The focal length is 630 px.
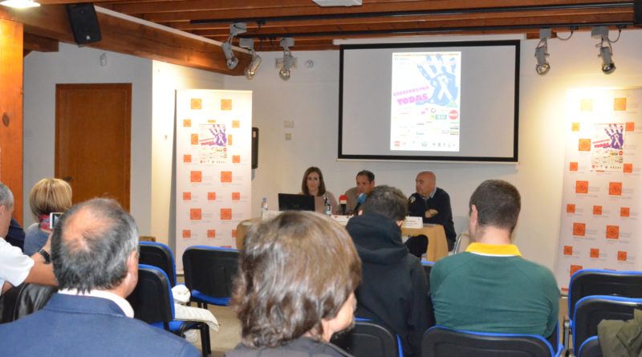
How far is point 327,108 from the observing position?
859 cm

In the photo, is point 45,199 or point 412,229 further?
point 412,229

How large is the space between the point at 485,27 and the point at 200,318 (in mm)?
4944

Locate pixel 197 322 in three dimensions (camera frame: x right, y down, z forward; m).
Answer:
(-0.75, 0.87, 3.80)

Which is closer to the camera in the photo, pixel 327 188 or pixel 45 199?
pixel 45 199

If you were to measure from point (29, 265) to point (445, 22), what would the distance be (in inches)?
216

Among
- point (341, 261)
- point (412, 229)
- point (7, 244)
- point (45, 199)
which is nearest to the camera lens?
point (341, 261)

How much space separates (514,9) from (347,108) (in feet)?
9.00

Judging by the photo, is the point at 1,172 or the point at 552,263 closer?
the point at 1,172

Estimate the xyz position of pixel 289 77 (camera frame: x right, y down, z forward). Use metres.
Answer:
(-0.42, -1.33, 8.25)

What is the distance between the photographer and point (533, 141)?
771 cm

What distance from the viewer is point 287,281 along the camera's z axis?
49.3 inches

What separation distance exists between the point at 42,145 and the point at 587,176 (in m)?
6.63

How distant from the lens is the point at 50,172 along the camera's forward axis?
8031 millimetres

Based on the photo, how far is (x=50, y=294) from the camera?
94.5 inches

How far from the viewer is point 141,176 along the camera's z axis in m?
7.66

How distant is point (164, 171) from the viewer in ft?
25.7

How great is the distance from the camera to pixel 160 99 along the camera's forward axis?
767cm

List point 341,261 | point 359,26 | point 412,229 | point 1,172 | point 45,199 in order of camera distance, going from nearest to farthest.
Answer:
point 341,261, point 45,199, point 1,172, point 412,229, point 359,26

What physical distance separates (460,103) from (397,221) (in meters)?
4.76

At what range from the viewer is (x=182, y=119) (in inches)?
304

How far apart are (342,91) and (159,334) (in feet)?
22.7

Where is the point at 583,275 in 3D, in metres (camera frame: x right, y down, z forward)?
(1.43, 0.53, 3.40)
